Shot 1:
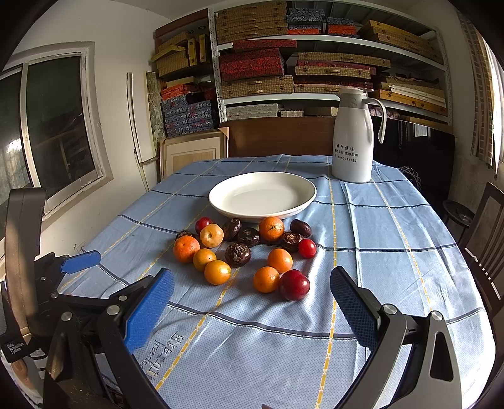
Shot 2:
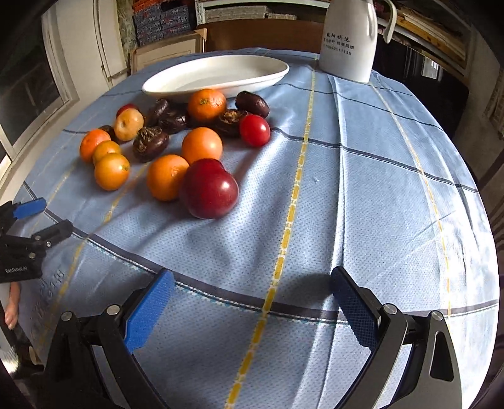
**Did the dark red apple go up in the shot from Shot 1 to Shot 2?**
yes

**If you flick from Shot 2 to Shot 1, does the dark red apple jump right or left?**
right

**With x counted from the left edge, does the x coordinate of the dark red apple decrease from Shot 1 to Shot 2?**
yes

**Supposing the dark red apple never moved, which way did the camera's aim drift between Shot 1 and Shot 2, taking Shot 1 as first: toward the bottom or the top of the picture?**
the bottom

